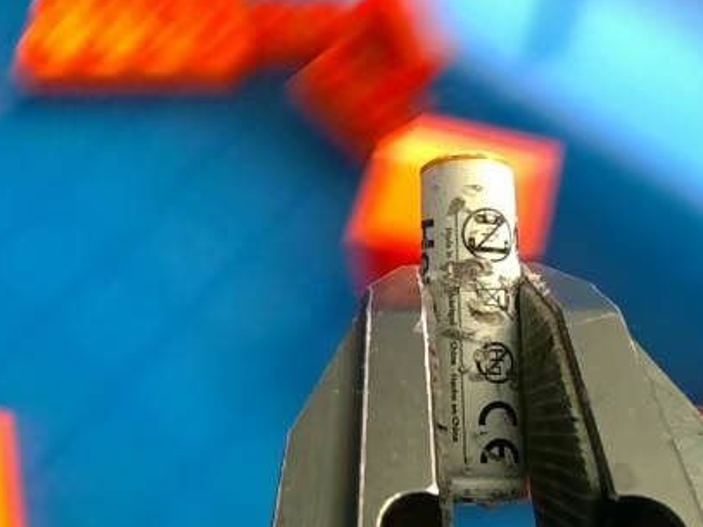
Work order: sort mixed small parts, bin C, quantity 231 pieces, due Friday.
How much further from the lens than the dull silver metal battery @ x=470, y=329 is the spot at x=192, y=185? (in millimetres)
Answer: 79
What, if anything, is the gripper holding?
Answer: The gripper is holding a worn white battery.
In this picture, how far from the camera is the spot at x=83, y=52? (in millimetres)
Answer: 176
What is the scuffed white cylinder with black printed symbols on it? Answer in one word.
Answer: Battery
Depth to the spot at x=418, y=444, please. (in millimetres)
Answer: 63
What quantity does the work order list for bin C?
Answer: The work order lists 231 pieces for bin C.
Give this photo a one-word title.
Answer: Battery
